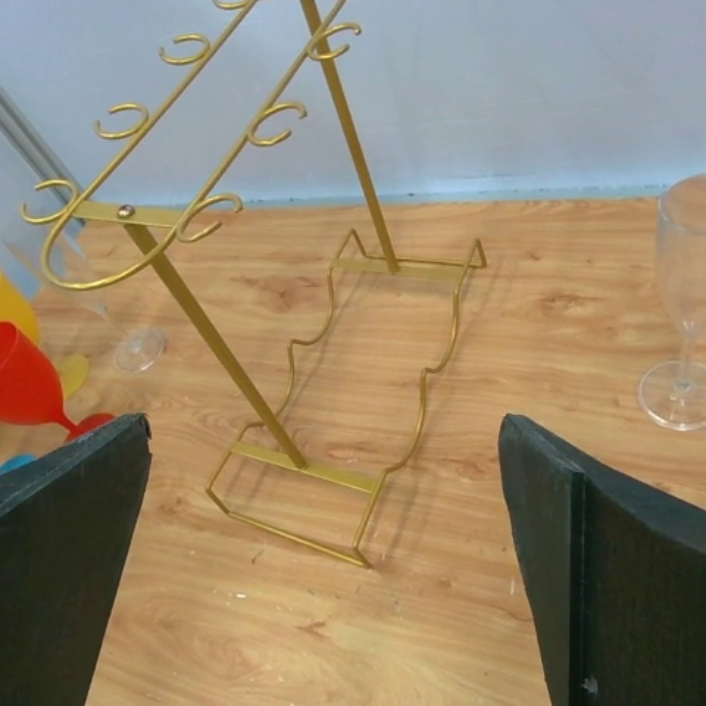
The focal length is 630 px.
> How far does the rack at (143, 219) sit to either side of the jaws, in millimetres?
left by 97
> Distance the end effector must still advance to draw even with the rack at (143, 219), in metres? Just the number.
0.174
